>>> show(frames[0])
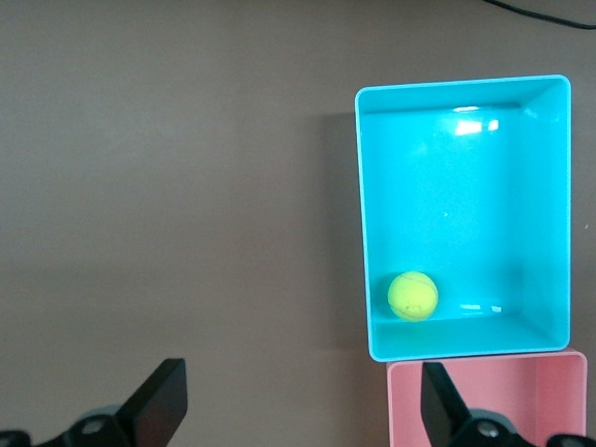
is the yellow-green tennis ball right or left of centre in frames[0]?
right
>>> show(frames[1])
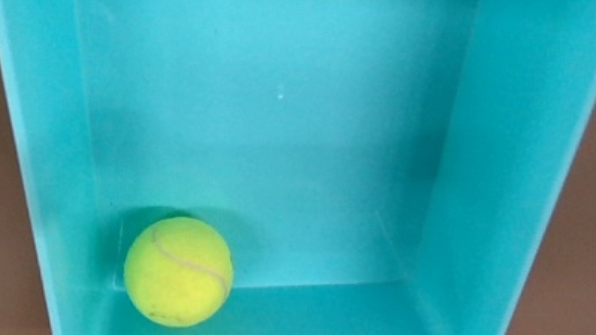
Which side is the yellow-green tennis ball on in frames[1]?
left
